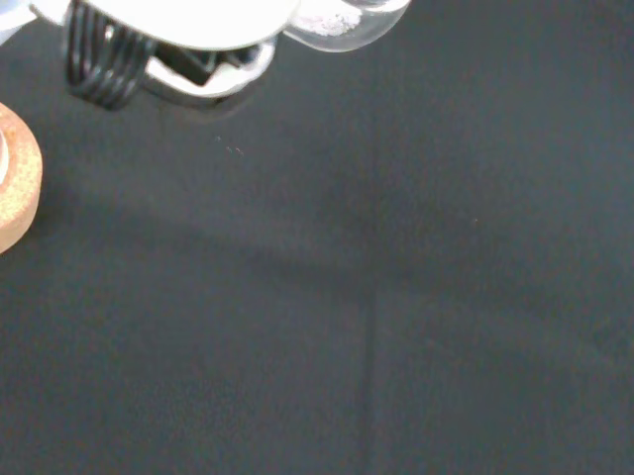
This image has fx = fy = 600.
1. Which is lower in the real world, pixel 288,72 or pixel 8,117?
It's pixel 288,72.
